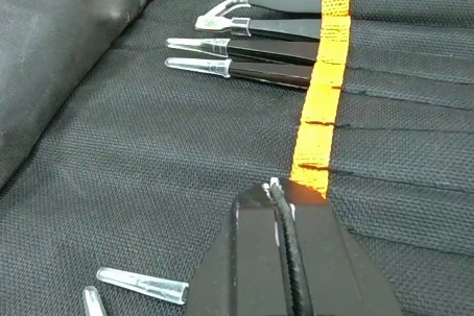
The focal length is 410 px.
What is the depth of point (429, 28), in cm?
14.3
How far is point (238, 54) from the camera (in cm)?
15.2
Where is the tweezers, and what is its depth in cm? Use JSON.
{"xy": [277, 51], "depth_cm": 14.7}
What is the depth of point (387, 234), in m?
0.100
